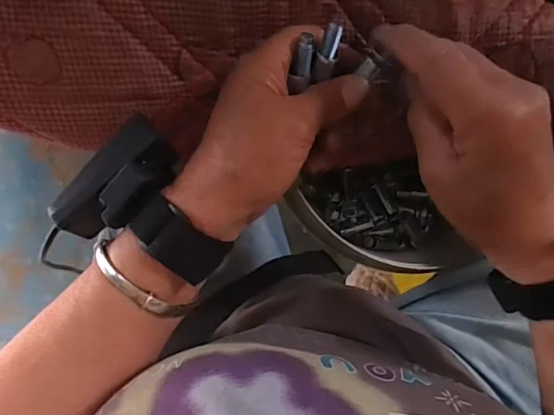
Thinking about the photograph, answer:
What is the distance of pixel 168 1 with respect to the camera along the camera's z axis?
0.850ft

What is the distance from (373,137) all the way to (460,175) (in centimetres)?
11.6

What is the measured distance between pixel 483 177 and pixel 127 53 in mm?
205

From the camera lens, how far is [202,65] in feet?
0.918

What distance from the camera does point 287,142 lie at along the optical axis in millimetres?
231

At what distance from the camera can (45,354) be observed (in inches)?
8.92

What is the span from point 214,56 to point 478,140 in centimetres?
16.0

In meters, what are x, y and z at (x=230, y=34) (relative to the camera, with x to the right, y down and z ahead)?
(-0.027, -0.102, 0.272)

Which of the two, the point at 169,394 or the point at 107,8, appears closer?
the point at 169,394

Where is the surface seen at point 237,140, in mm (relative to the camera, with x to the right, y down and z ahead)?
(-19, -33, 228)

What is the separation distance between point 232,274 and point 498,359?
8.86 inches

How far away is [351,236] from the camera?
48.9 centimetres

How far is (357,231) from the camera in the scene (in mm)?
491

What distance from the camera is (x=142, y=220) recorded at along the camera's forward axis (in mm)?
229

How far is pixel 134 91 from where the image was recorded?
27.4cm

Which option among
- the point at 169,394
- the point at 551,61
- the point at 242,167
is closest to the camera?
the point at 169,394

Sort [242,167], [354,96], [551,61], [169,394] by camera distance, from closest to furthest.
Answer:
[169,394] < [242,167] < [354,96] < [551,61]

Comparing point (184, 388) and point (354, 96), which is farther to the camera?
point (354, 96)

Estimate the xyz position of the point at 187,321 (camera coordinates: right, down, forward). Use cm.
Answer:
(-6.2, 8.0, 32.4)

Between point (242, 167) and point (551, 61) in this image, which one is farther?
point (551, 61)

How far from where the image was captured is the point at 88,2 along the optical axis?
251 millimetres

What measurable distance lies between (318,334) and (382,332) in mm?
64

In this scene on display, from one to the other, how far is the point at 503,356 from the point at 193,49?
1.079ft
